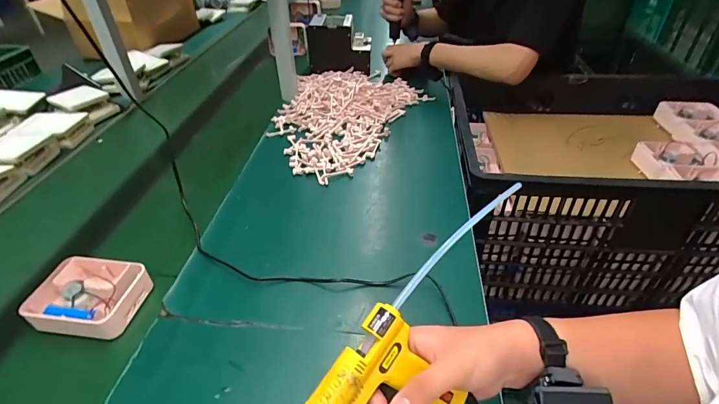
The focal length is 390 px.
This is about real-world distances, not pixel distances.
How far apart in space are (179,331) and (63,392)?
13.8 centimetres

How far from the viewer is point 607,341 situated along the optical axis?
1.270 feet

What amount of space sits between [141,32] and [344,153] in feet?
3.320

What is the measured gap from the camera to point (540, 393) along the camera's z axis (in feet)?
1.107

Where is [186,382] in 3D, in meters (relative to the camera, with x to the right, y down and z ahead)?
(-0.199, 0.209, 0.446)

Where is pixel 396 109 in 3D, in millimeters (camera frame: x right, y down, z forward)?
(92, -235, 977)

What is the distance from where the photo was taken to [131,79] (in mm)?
1016

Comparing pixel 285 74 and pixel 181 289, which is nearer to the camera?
pixel 181 289

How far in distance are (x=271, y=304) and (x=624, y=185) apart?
0.576m

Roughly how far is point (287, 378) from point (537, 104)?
904 mm

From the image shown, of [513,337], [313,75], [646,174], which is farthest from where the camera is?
[313,75]

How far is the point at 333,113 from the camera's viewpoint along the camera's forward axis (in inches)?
37.69

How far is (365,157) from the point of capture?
0.810 metres

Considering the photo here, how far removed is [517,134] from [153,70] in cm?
108.5

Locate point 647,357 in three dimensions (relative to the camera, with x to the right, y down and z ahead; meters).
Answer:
(0.280, 0.151, 0.376)

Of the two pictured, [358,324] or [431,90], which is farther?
[431,90]

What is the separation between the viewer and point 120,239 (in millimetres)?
1115

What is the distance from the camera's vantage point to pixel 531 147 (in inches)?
36.19

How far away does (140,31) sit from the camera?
1328 mm

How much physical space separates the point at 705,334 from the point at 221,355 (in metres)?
0.498

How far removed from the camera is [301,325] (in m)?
0.503

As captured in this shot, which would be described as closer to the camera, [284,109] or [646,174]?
[646,174]

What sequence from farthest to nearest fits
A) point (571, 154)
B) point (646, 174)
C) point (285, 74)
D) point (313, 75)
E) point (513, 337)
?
point (313, 75) → point (285, 74) → point (571, 154) → point (646, 174) → point (513, 337)
